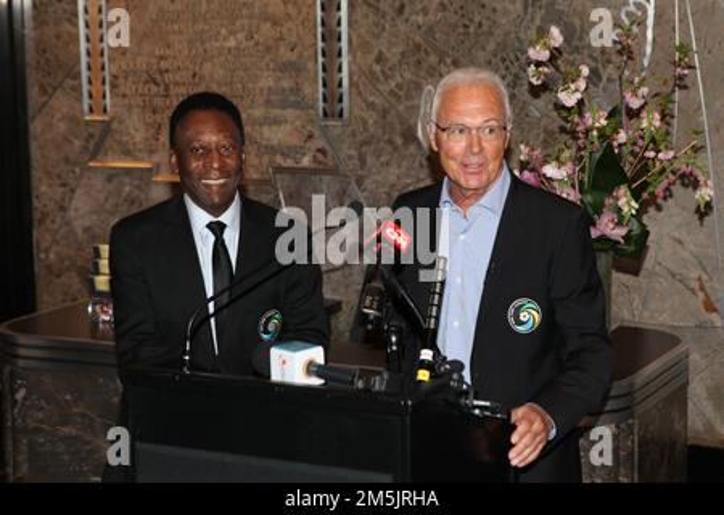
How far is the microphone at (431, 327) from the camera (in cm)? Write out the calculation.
Opposite edges: (445, 258), (423, 383)
True size parallel to the image plane ~ 20.4 cm
Apparent size = sqrt((445 - 423)**2 + (383 - 258)**2) = 127 px
Focal length ~ 1140 px
Distance from the camera = focal length * true size / apparent size = 1140 * 20.4 / 127 = 183.1 cm
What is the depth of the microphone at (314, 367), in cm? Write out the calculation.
Opposite edges: (254, 365), (359, 369)
True size parallel to the image plane ~ 15.8 cm
Apparent size = sqrt((359 - 254)**2 + (369 - 365)**2) = 105 px
Distance from the camera = focal length * true size / apparent size = 1140 * 15.8 / 105 = 171.5 cm
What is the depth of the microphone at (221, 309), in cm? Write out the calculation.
Opposite edges: (292, 262), (184, 371)
True size parallel to the image plane ~ 27.5 cm
Apparent size = sqrt((292 - 184)**2 + (371 - 262)**2) = 153 px
Distance from the camera = focal length * true size / apparent size = 1140 * 27.5 / 153 = 204.9 cm
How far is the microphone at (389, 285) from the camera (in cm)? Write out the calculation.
Opposite edges: (396, 220), (416, 332)
True size parallel to the image plane ~ 18.9 cm
Apparent size = sqrt((416 - 396)**2 + (332 - 220)**2) = 114 px
Distance from the camera = focal length * true size / apparent size = 1140 * 18.9 / 114 = 189.0 cm
